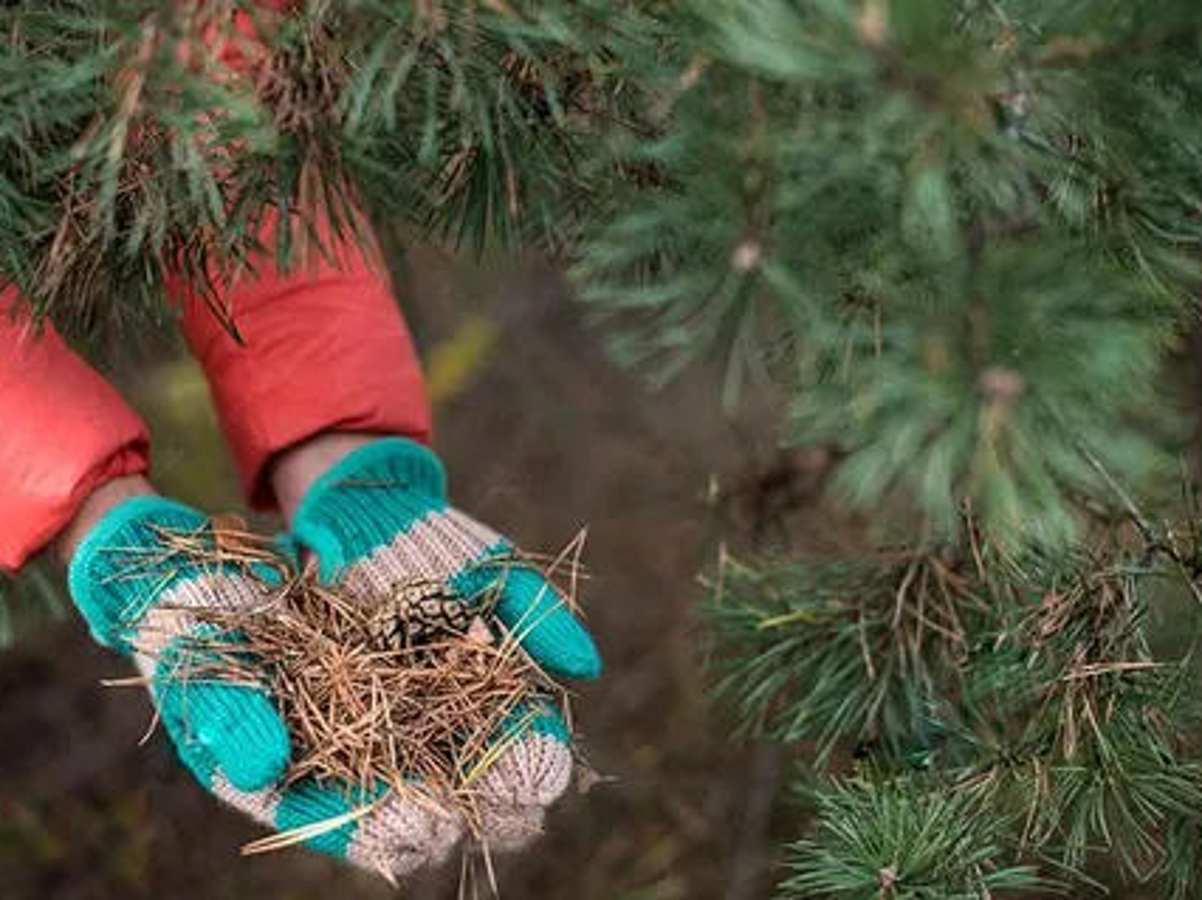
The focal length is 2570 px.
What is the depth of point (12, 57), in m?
1.049
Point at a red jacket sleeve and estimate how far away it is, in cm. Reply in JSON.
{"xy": [306, 359], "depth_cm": 128.9}
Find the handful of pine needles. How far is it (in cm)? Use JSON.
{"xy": [368, 678], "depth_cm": 118.5}
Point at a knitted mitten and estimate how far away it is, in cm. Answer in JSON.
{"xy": [461, 554], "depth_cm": 124.2}
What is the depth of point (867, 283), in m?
0.926
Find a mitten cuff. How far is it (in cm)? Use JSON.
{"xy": [128, 562], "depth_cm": 120.6}
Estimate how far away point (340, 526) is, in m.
1.256
